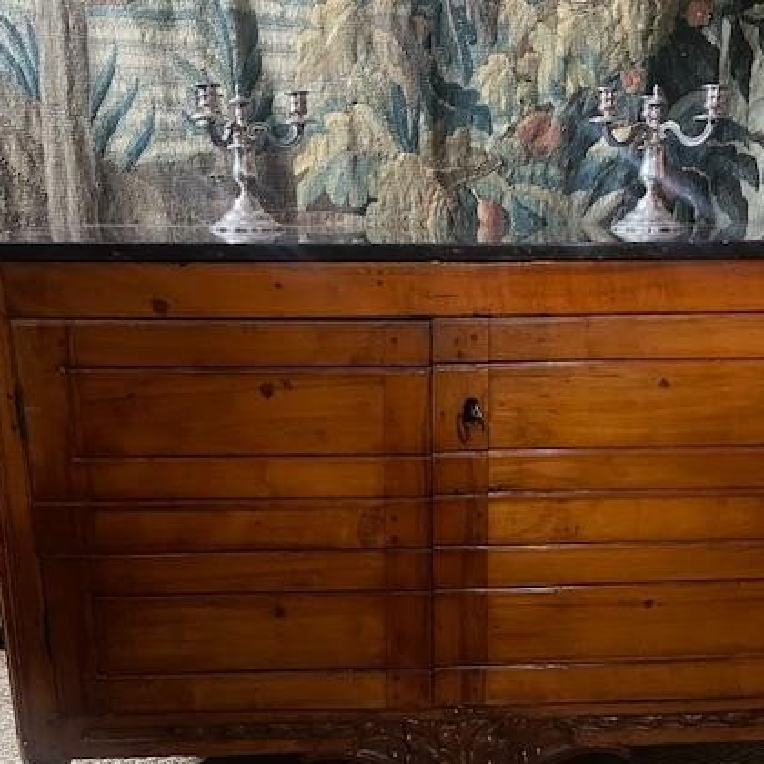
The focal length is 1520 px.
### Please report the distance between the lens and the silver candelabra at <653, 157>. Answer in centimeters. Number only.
239

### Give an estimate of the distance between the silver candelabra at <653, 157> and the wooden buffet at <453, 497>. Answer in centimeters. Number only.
66

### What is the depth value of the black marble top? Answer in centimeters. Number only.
204

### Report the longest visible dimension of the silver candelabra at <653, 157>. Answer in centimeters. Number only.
24

